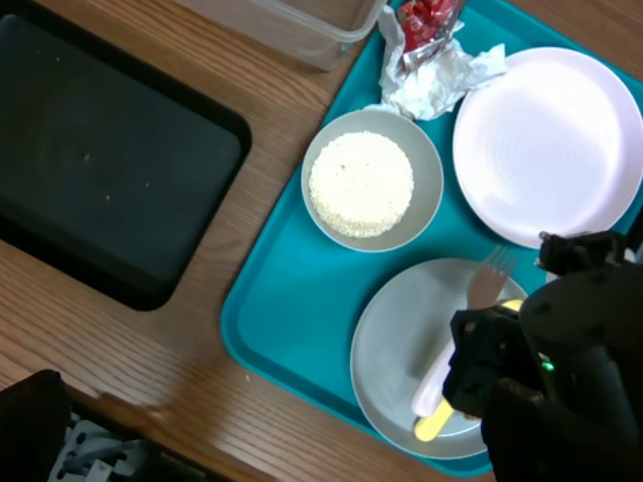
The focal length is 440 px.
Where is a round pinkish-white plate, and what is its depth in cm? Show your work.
Pixel: (550, 145)
Endpoints: (455, 170), (640, 119)
Size in pixels = √((640 - 455)² + (170 - 119)²) = 192 px
True size ≈ 18.3 cm
Depth = focal length × true size / size in pixels = 440 × 18.3 / 192 = 41.9 cm
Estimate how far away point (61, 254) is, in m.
0.399
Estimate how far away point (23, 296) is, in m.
0.399
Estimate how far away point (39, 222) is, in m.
0.397
